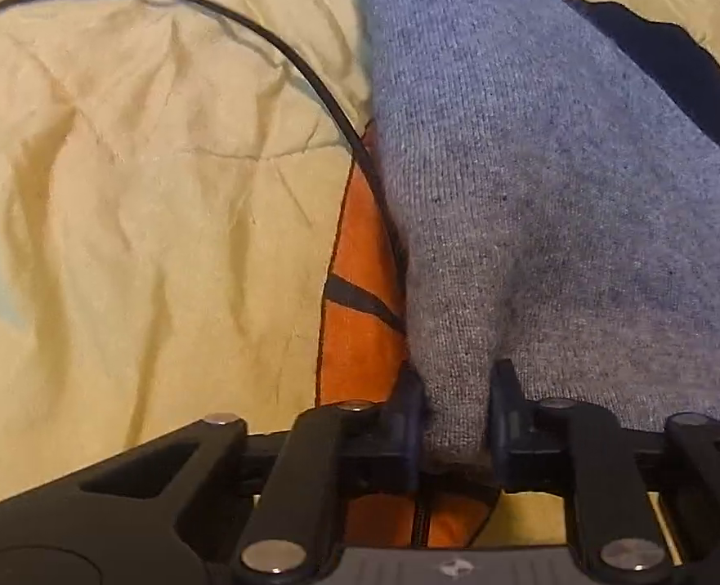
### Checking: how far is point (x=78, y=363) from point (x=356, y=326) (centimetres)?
around 7.6 centimetres

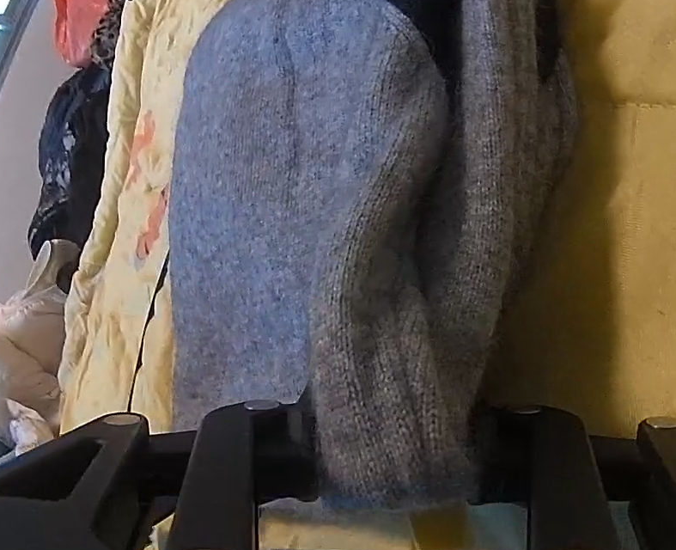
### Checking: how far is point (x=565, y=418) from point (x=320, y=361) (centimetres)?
around 4.0 centimetres

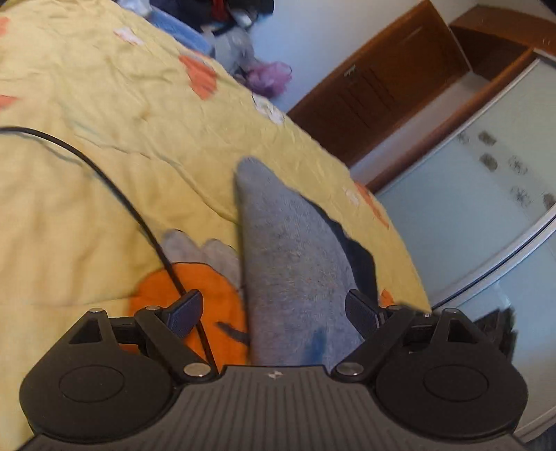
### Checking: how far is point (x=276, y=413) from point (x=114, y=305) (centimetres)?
around 12.2 centimetres

